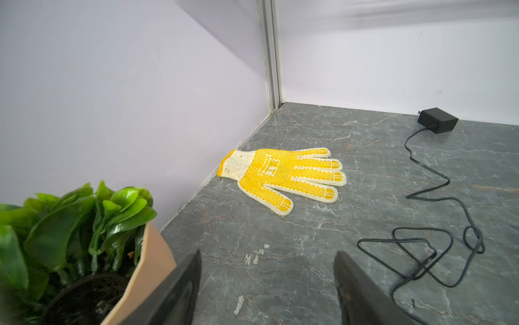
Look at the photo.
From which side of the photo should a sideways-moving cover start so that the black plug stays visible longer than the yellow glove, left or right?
left

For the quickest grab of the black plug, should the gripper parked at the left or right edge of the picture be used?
right

